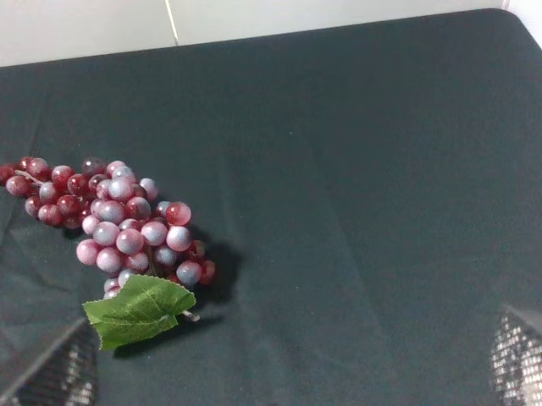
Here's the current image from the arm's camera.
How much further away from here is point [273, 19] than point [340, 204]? Point [273, 19] is farther by 172 mm.
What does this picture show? It shows a bunch of red and purple grapes with a green leaf on a dark surface, seen from between the fingers of a gripper.
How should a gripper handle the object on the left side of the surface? Grip the bunch of grapes gently so that none of them get squashed or pulled off.
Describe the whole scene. A bunch of reddish-purple grapes with a green leaf lies on the left side of a dark, cloth-like surface. The rest of the surface is empty, and there is a pale wall behind it. Blurry, textured gripper fingers show at the lower left and lower right edges.
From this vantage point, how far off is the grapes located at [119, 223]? Roughly 405 mm from the viewpoint.
